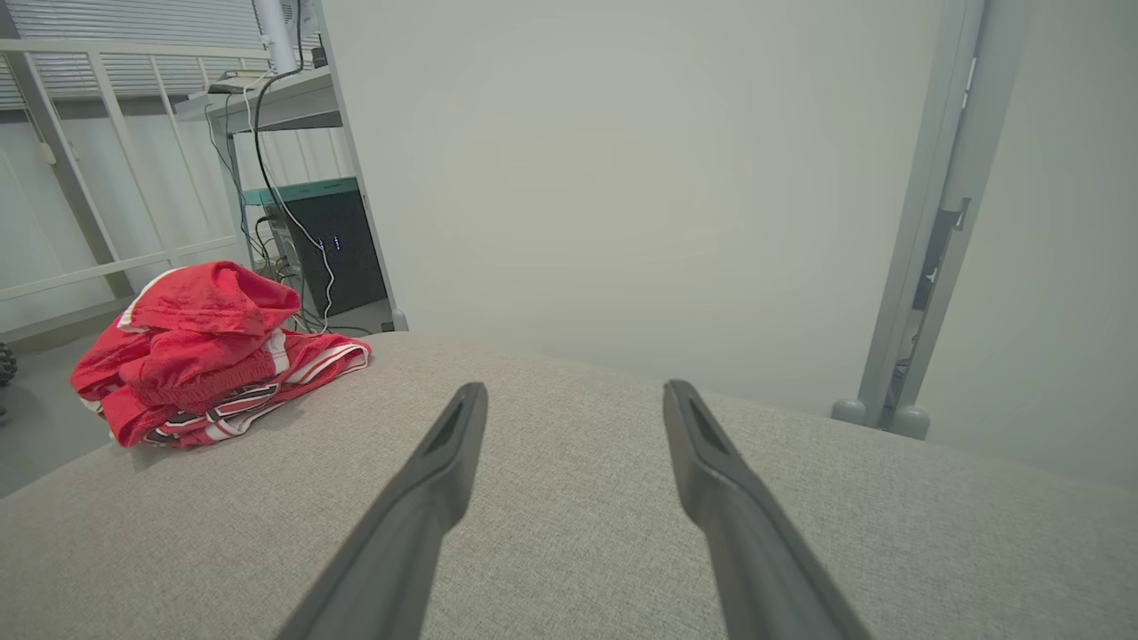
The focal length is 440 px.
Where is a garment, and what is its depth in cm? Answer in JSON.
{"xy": [213, 352], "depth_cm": 34.2}
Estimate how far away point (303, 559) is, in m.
0.247
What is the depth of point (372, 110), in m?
0.863
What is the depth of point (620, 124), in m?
0.618
